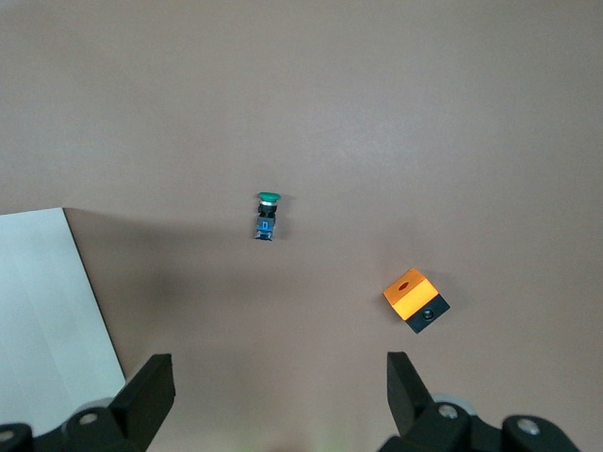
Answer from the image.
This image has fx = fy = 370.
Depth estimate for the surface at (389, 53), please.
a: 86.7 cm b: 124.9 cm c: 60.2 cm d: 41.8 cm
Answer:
c
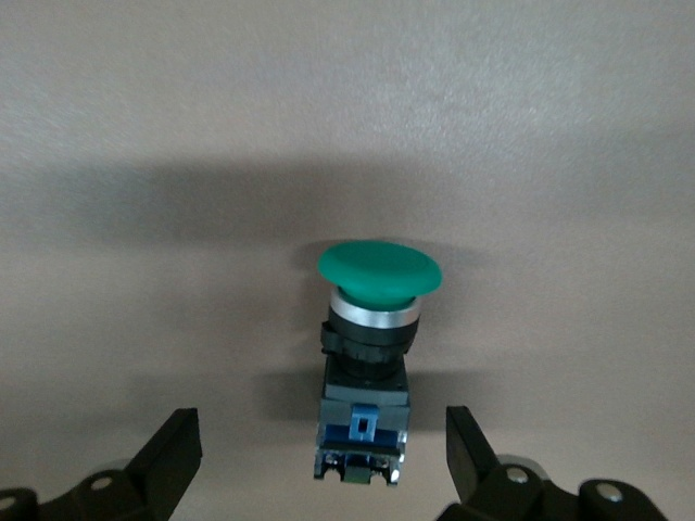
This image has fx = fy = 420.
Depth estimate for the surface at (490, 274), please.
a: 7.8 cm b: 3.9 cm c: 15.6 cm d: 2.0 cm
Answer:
c
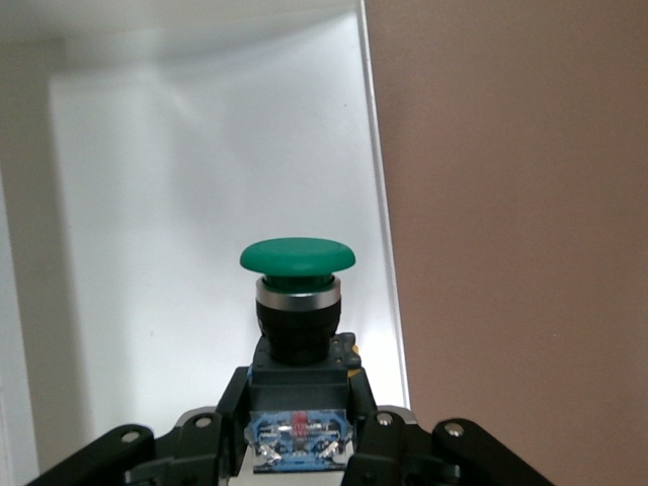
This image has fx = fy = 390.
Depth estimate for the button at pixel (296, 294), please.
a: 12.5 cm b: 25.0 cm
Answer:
a
